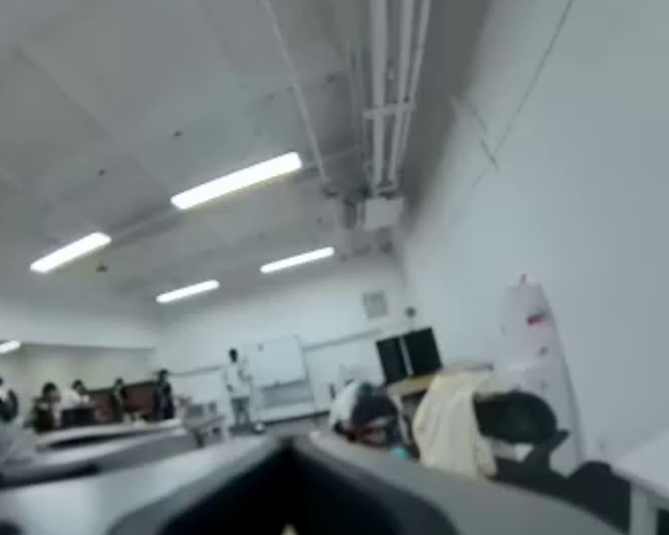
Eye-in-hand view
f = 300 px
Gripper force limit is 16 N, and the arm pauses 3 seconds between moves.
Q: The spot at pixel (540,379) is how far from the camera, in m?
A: Approximately 1.60 m.
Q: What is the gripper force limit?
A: The gripper force limit is 16 N.
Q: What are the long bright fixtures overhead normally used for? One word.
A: Lighting
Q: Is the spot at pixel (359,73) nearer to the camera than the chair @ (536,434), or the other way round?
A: The chair @ (536,434).
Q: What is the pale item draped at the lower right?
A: A cream cloth or garment
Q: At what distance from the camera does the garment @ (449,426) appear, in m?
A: Approximately 0.66 m.
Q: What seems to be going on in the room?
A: A class or group meeting
